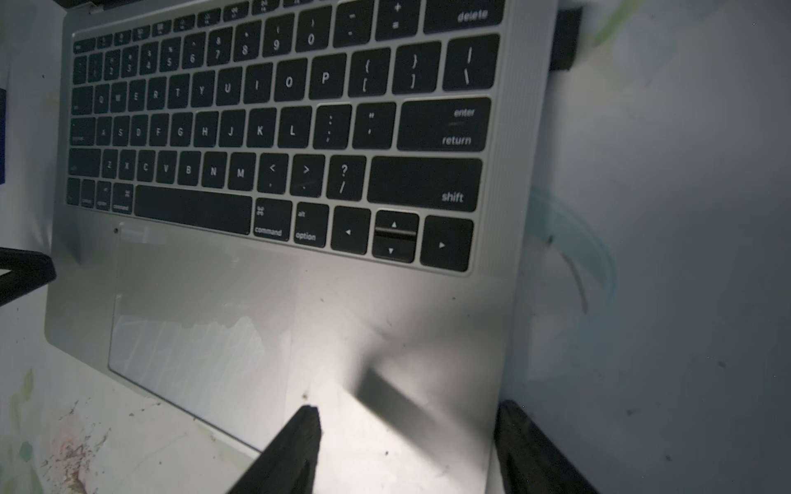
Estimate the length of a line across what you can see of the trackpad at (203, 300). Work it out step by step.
True size: about 9.3 cm
Edges: (192, 413), (211, 233)
Size in pixels = sqrt((211 - 192)^2 + (413 - 233)^2) = 181 px
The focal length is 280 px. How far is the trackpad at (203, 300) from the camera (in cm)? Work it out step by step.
Distance from the camera = focal length * true size / size in pixels = 280 * 9.3 / 181 = 14.4 cm
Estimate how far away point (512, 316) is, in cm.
9.3
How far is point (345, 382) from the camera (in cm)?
11.3
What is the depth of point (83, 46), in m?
0.192
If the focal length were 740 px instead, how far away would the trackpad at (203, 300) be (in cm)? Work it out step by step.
Distance from the camera = focal length * true size / size in pixels = 740 * 9.3 / 181 = 38.0 cm
